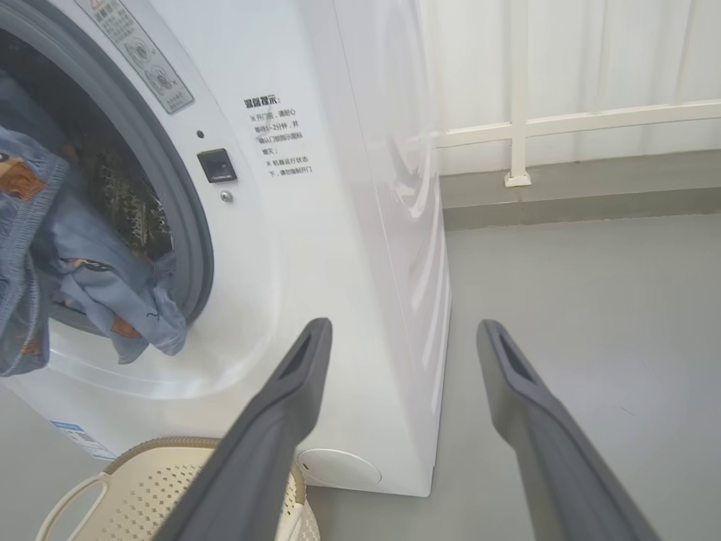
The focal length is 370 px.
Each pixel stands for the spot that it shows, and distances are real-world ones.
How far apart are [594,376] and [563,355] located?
0.189 ft

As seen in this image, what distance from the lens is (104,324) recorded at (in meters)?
0.328

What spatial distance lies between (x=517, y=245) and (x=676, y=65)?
0.525m

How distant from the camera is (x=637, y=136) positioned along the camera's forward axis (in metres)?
0.882

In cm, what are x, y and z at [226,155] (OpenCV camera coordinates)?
(-8.8, -7.6, 25.0)

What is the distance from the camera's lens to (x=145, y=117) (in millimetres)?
252

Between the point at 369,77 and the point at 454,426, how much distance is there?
0.487 m

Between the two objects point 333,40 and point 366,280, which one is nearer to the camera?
point 333,40

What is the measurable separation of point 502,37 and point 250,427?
954 mm

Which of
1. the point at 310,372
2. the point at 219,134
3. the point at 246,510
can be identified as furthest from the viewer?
the point at 219,134

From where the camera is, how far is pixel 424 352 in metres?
0.436

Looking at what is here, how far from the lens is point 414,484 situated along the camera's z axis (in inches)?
16.42

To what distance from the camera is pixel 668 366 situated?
0.513 meters

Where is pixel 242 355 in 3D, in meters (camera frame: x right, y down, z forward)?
(-0.115, 0.083, 0.369)

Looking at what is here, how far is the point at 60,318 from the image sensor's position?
0.418 metres

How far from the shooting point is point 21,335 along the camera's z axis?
0.309 m

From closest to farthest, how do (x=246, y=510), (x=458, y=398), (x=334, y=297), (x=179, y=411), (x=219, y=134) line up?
(x=246, y=510) < (x=219, y=134) < (x=334, y=297) < (x=179, y=411) < (x=458, y=398)

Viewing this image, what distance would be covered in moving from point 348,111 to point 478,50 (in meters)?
0.763

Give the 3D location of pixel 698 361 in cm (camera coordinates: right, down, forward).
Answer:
(51.4, 14.0, 50.4)

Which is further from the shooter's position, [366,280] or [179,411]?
[179,411]

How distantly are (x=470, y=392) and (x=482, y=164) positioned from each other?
0.671m

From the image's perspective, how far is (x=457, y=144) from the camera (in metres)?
0.912

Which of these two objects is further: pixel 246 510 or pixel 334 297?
pixel 334 297
